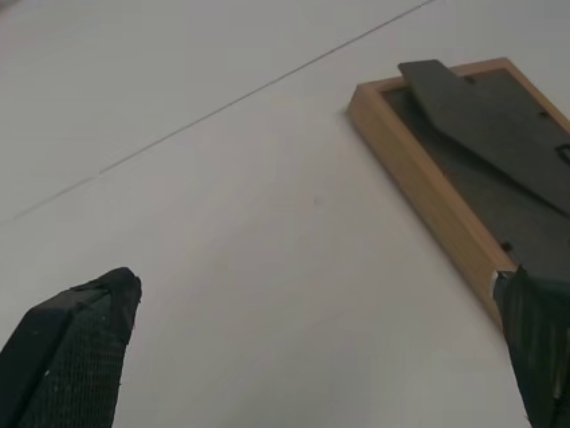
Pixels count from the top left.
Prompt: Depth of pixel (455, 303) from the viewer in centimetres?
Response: 25.5 centimetres

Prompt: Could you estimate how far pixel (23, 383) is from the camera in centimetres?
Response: 6.1 centimetres

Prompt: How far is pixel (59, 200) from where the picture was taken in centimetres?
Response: 26.7 centimetres

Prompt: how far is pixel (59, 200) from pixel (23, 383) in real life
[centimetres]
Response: 22.3 centimetres

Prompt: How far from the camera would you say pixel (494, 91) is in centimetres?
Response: 31.4 centimetres

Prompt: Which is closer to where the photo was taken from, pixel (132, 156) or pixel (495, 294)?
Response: pixel (495, 294)

